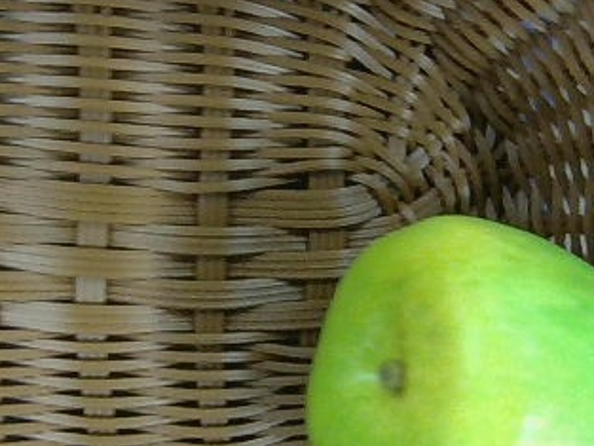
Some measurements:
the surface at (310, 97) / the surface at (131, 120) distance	49 millimeters.
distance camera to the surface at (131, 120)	239 millimeters.
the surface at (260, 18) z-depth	241 millimeters.
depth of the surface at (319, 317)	257 millimeters.
